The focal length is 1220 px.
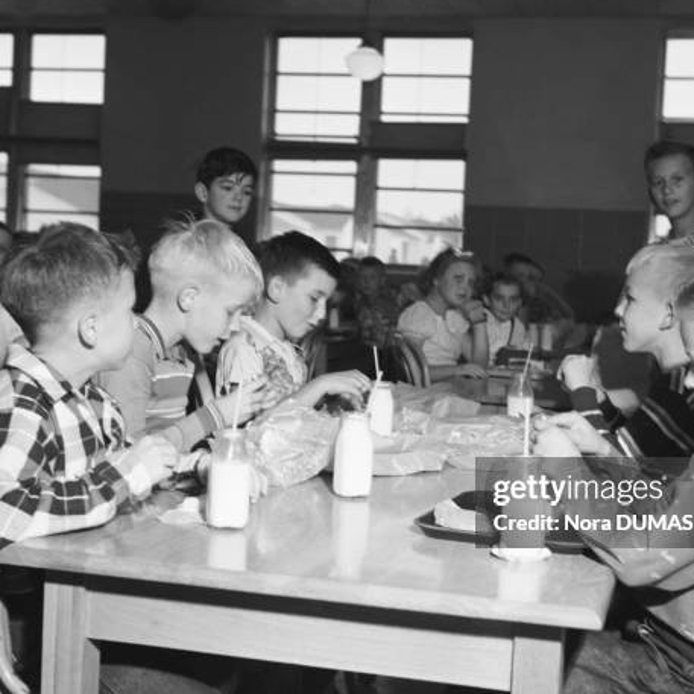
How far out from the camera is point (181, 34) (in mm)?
10774

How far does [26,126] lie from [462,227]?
13.8 ft

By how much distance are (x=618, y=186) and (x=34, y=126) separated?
5.37 metres

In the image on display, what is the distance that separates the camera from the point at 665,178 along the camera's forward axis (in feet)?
12.9

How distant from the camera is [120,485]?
1.67 meters

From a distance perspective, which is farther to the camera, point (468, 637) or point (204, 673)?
point (204, 673)

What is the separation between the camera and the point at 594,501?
182cm

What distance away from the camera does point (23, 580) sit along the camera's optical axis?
1766 mm

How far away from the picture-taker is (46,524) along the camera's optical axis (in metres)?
1.58

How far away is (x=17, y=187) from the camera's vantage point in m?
11.3

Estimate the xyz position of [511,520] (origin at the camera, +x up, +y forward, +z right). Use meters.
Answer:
(-0.22, 1.56, 0.21)

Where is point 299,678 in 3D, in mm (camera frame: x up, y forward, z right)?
(-616, 2268, -87)

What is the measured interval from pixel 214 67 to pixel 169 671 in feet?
31.1

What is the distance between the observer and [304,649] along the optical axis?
1478 mm

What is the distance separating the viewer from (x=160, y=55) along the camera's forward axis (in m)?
10.9

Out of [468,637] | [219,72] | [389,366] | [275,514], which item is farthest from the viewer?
[219,72]

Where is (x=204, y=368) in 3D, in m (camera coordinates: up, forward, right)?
(-0.05, 3.00, -0.35)

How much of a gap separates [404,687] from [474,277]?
3.10 meters

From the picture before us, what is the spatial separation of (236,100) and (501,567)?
9545 mm

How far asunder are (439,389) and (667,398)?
4.57 ft

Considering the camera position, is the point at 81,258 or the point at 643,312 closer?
the point at 81,258

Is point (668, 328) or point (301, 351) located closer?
point (668, 328)

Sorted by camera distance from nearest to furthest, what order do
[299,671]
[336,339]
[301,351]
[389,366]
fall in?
[299,671]
[301,351]
[389,366]
[336,339]
